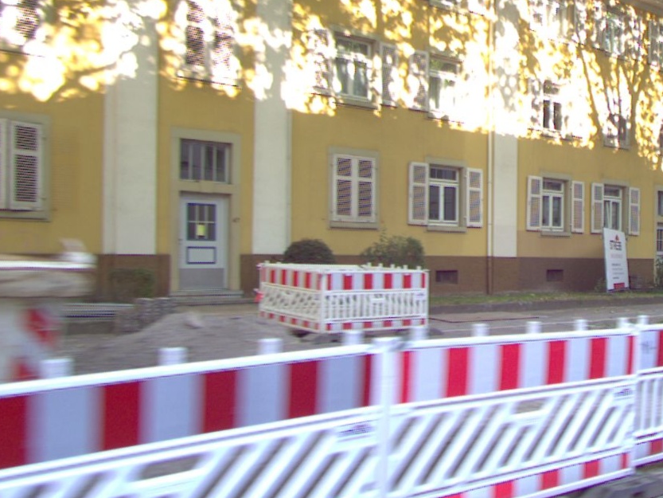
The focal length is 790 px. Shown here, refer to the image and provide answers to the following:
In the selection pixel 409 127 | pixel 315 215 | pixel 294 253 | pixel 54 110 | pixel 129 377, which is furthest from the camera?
pixel 409 127

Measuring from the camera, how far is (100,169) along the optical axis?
16.6 meters

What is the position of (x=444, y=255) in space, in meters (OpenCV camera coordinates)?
(3.09, 0.17, 21.33)

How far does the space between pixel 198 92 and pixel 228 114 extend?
780 mm

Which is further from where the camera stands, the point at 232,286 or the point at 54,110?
the point at 232,286

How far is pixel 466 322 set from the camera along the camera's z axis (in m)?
15.0

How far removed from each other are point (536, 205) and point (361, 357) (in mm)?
14346

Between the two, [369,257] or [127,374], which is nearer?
[127,374]

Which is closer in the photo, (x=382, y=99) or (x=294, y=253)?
(x=294, y=253)

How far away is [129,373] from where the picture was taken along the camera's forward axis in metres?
5.04

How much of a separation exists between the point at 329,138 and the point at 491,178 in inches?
210

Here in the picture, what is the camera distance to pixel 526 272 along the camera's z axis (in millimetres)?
23060

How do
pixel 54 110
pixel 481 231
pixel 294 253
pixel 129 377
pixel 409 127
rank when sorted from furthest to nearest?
pixel 481 231 → pixel 409 127 → pixel 294 253 → pixel 54 110 → pixel 129 377

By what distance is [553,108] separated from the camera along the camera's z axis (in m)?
26.6

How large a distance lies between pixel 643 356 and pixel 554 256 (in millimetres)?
19334

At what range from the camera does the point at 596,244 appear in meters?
24.8

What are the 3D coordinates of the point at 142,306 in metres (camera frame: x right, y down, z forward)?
(-2.98, 0.89, 13.28)

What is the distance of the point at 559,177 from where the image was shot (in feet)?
79.3

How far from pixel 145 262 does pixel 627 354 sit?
1322cm

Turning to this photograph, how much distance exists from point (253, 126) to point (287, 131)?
90 centimetres

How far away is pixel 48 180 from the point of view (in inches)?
635

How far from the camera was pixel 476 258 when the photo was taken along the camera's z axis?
21.9m

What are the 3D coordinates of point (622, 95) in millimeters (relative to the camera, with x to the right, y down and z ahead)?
(9746, -4998, 25524)
